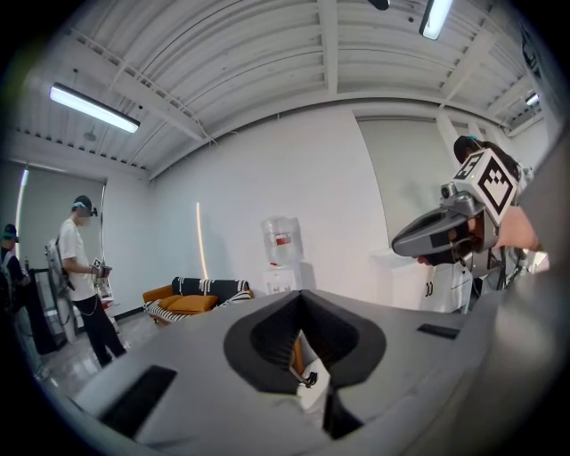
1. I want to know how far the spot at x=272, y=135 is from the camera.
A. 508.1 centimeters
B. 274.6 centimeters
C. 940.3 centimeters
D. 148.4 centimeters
D. 148.4 centimeters
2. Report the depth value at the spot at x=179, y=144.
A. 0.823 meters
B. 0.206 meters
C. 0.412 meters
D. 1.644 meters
D. 1.644 meters
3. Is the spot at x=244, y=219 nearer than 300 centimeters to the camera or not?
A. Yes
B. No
A. Yes
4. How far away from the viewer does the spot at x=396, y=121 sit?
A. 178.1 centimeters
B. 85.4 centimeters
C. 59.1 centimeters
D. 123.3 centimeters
D. 123.3 centimeters
